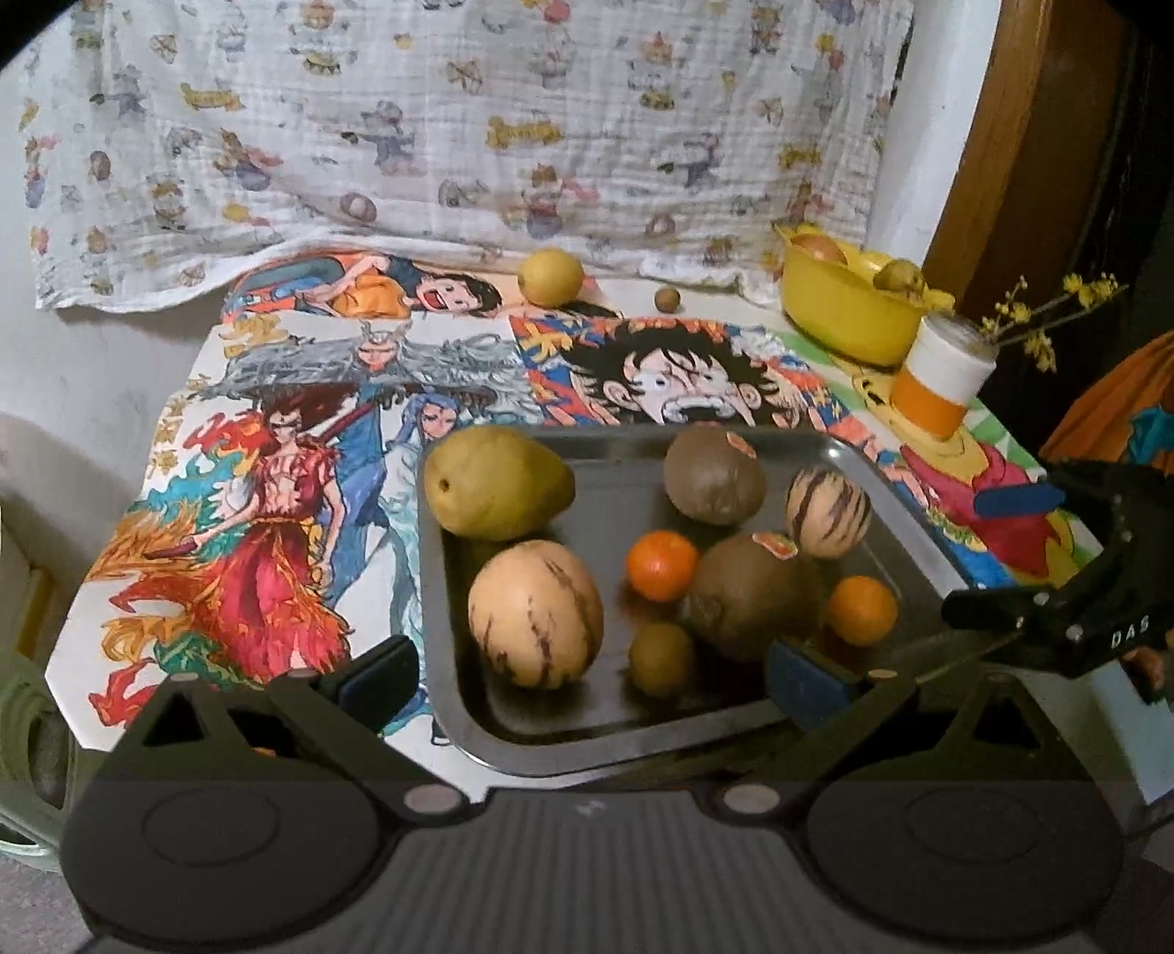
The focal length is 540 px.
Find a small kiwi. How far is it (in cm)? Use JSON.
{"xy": [662, 659], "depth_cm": 20.3}
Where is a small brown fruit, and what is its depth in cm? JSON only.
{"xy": [666, 299], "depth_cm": 50.9}
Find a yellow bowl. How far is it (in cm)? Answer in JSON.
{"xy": [844, 312], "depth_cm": 47.5}
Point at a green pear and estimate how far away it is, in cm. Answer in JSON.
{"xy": [496, 483], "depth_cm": 23.5}
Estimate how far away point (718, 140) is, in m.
0.46
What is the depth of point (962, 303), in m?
0.52
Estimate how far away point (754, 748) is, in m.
0.19
